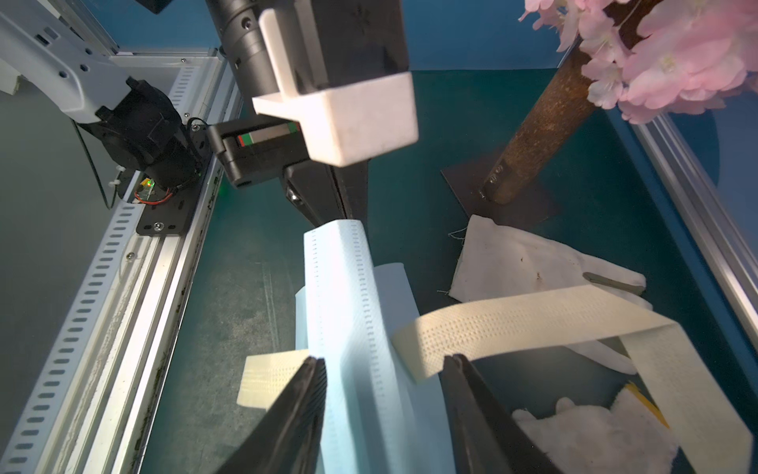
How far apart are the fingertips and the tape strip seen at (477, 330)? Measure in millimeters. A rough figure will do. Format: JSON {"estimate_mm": 53}
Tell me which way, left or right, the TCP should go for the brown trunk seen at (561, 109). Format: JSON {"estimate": "right"}
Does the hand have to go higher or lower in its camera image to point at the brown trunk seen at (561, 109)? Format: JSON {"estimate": "up"}
